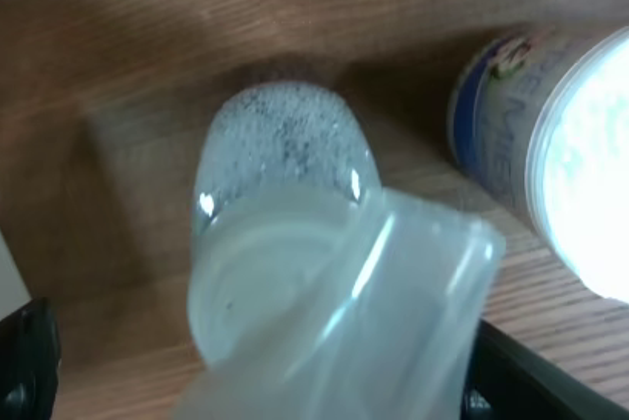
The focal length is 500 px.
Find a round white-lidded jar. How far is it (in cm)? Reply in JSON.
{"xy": [600, 114], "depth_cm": 12.6}
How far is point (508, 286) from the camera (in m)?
0.222
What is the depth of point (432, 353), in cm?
8.6
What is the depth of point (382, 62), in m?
0.203
